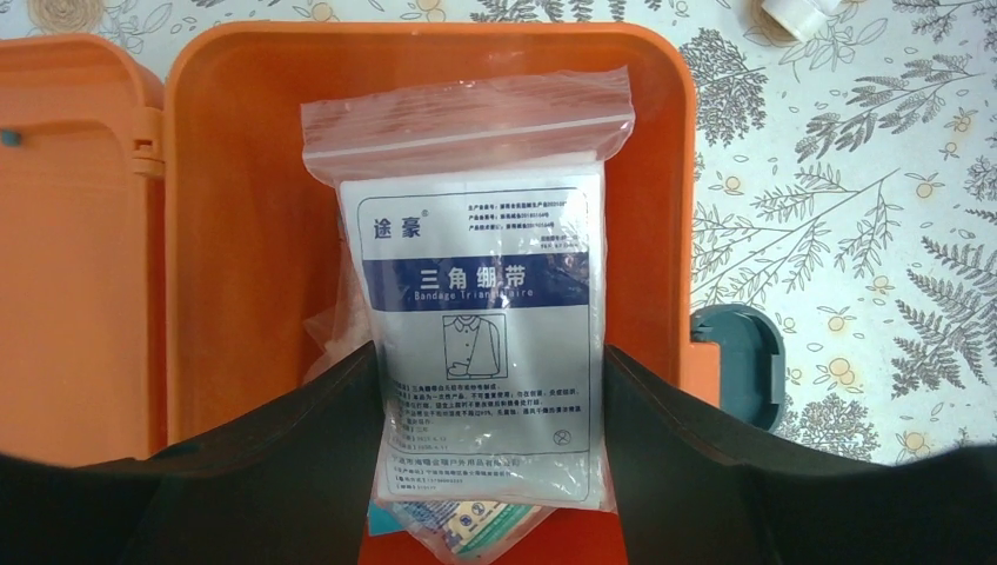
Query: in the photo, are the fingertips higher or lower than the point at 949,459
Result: Higher.
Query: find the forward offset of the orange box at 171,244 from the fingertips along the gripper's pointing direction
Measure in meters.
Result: About 0.020 m.
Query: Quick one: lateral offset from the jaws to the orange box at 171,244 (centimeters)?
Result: Left 9.2 cm.
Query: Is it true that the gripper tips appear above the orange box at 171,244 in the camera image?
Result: No.
